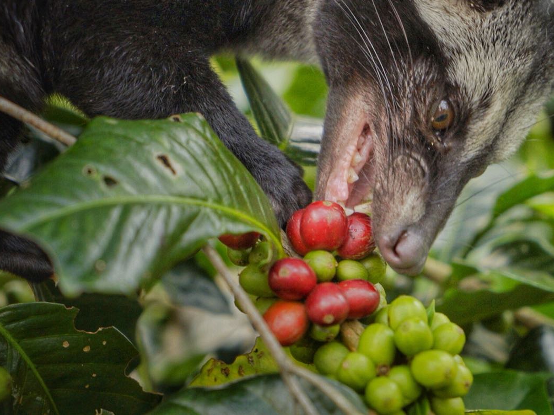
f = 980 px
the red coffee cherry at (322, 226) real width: 0.014m
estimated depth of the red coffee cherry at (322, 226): 0.275m
